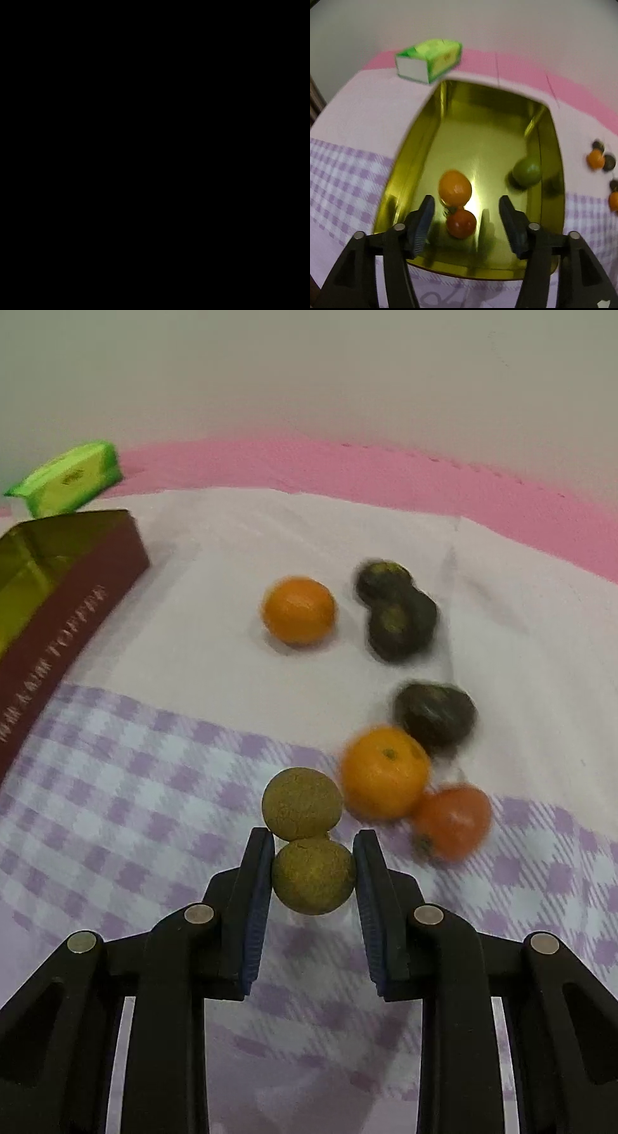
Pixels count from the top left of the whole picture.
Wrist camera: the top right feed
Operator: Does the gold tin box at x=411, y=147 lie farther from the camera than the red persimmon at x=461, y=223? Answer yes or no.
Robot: yes
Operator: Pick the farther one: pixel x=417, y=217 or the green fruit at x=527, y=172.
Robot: The green fruit at x=527, y=172 lies farther out.
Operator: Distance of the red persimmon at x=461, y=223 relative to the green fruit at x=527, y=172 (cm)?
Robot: About 9.2cm, straight-line.
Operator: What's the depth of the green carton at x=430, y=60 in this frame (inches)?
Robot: Its depth is about 8.9in.
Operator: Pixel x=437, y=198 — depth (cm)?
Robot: 16.2cm from the camera.
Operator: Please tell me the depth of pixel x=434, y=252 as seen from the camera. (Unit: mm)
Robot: It's about 131mm away.
